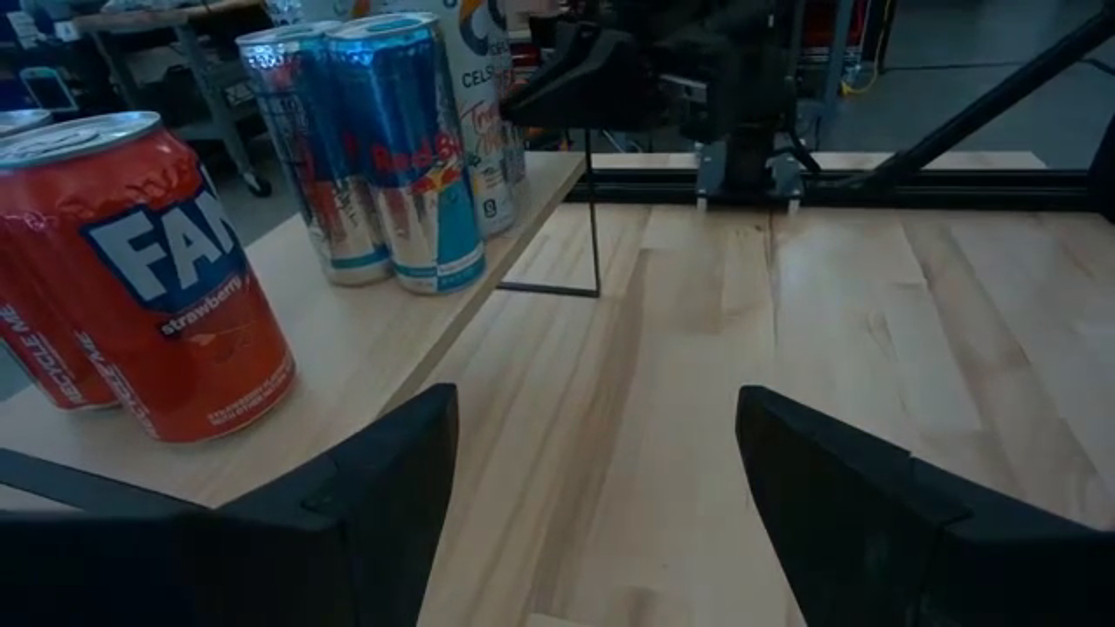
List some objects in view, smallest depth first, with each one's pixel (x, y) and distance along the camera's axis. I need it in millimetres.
1. red Fanta can: [122, 227]; 178 mm
2. red Fanta can: [42, 342]; 228 mm
3. blue Red Bull can: [391, 72]; 243 mm
4. blue Red Bull can: [286, 67]; 263 mm
5. wooden shelf: [359, 352]; 279 mm
6. white Celsius can: [469, 28]; 290 mm

